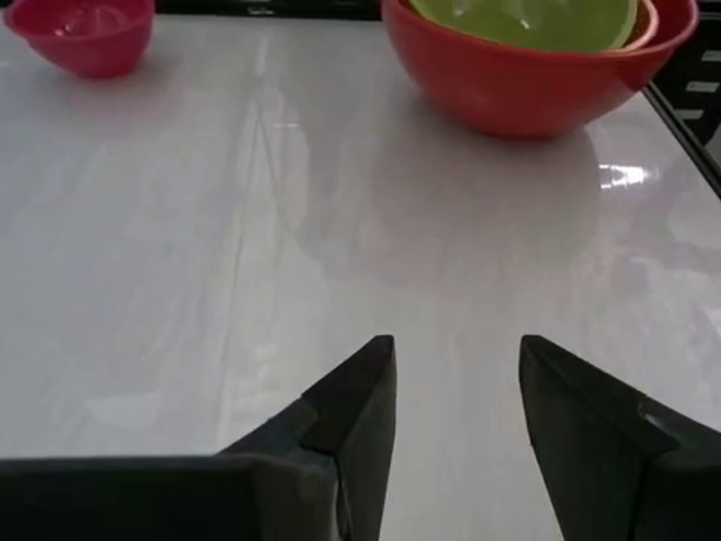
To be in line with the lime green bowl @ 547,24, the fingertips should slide 10.6 cm right.
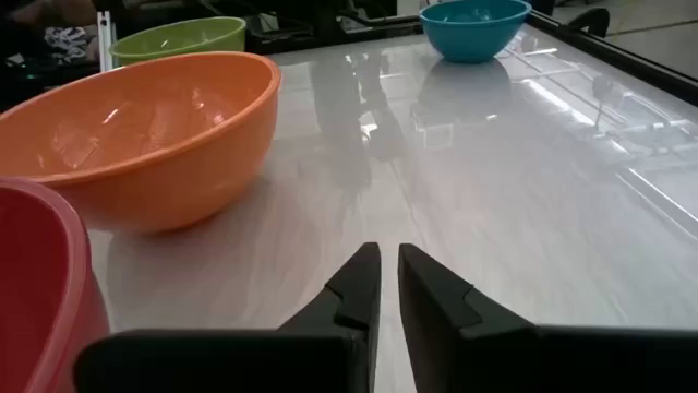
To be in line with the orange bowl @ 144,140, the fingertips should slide 22.1 cm left.
